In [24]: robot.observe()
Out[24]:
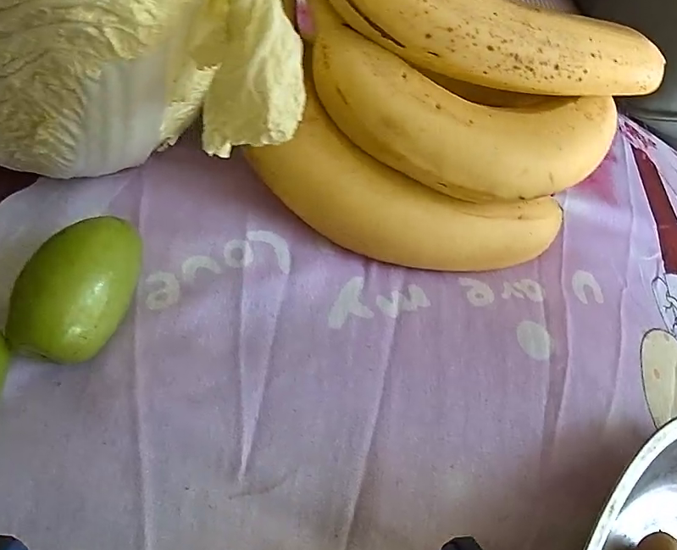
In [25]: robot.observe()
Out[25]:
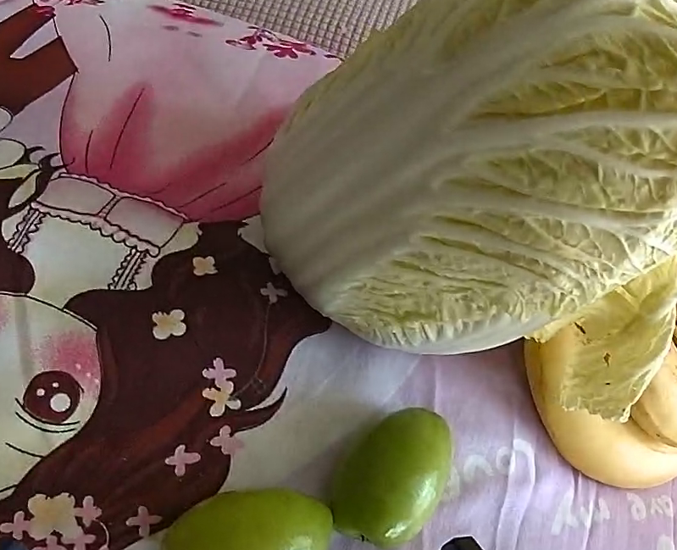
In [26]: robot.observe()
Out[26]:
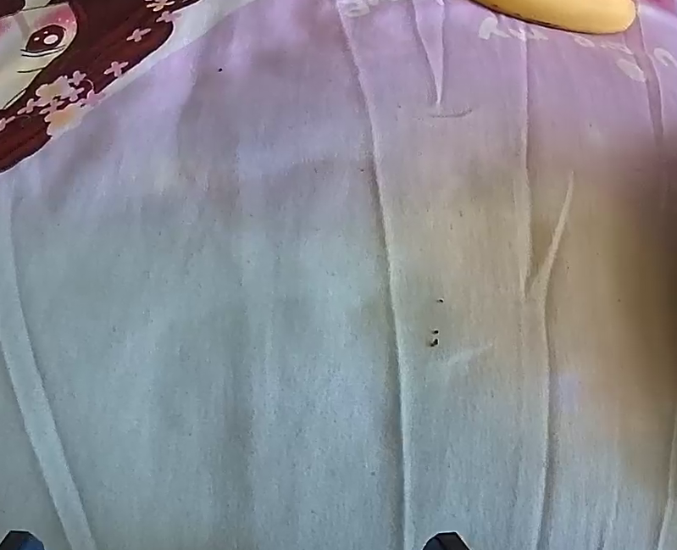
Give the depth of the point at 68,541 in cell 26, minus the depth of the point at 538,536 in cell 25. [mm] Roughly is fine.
-67
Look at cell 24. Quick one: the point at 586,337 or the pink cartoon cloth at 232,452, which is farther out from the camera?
point at 586,337
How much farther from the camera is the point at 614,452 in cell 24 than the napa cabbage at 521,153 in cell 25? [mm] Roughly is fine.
87
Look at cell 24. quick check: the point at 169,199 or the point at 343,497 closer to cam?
point at 343,497
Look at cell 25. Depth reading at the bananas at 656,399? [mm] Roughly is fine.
190
